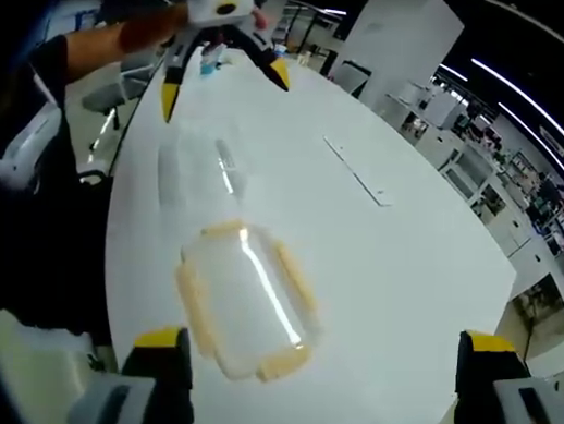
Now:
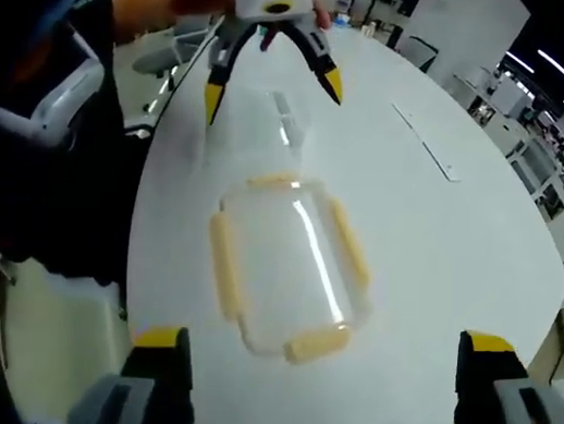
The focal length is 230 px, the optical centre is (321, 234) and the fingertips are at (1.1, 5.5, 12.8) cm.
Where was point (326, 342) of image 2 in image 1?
[290, 361]
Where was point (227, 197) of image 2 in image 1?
[186, 249]
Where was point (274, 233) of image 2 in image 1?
[231, 277]
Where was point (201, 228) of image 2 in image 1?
[169, 279]
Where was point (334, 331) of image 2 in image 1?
[295, 351]
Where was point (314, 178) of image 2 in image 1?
[259, 224]
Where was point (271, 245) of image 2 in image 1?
[230, 287]
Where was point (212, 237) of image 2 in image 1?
[180, 286]
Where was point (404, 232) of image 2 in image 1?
[342, 260]
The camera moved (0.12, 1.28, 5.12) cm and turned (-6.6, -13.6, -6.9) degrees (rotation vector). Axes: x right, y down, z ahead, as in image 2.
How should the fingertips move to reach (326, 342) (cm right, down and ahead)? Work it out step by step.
Same point in image 1: (290, 361)
Lens distortion: too large to triangulate
Depth ≈ 22.0 cm
Right of the camera ≈ 0.6 cm
Down from the camera ≈ 11.2 cm
Offset = (right, down, depth) - fingertips = (0.6, 11.2, 22.0) - (1.1, 5.5, 12.8) = (-0.5, 5.7, 9.2) cm
Would closing now pinch that exact spot? no
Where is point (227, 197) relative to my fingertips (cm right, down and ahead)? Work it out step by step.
Same point in image 1: (186, 249)
Lens distortion: too large to triangulate
Depth ≈ 27.2 cm
Right of the camera ≈ -12.0 cm
Down from the camera ≈ -4.6 cm
Offset = (right, down, depth) - fingertips = (-12.0, -4.6, 27.2) - (1.1, 5.5, 12.8) = (-13.1, -10.1, 14.4) cm
Would closing now pinch that exact spot? no
